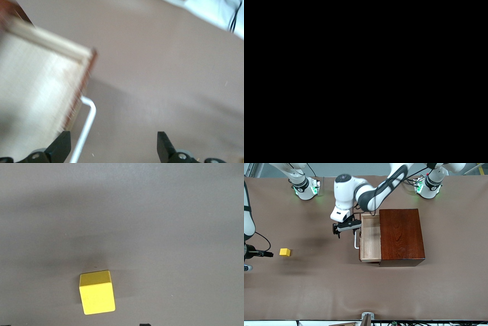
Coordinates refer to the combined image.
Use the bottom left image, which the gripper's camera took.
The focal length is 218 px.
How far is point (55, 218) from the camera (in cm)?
34.4
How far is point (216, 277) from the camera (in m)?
0.37
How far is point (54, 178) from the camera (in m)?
0.33
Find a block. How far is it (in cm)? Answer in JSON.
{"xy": [97, 292], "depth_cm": 32.7}
